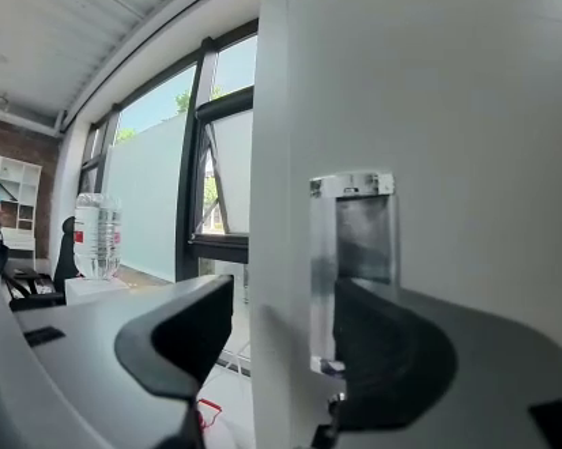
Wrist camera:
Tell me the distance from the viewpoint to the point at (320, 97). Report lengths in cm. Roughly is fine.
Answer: approx. 11cm
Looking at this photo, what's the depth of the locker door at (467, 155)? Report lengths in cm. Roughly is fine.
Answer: approx. 8cm
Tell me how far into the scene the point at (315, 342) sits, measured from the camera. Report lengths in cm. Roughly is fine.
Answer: approx. 12cm
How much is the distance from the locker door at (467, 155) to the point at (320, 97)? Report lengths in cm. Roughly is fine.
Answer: approx. 9cm
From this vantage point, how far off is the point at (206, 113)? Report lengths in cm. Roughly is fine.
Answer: approx. 110cm
